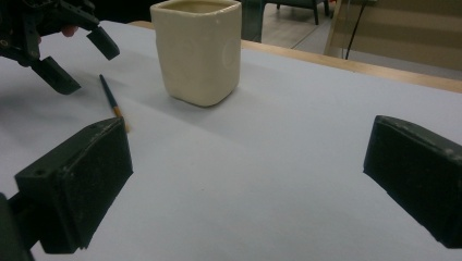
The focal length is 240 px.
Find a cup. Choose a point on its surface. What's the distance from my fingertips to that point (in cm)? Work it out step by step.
Where the fingertips would meet: pixel (249, 144), depth ≈ 11.2 cm
Cup: pixel (196, 24), depth ≈ 22.7 cm
Ahead = object depth − fingertip depth = 22.7 − 11.2 = 11.5 cm
Right of the fingertips ≈ -4.1 cm
Down from the fingertips ≈ -10.8 cm
Straight-line distance = √(ahead² + right² + down²) = √(11.5² + (-4.1)² + (-10.8)²) = 16.3 cm
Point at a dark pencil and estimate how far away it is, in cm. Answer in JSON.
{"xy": [111, 99], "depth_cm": 30.1}
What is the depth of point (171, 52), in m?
0.26
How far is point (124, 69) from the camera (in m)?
0.39
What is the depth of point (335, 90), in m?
0.33
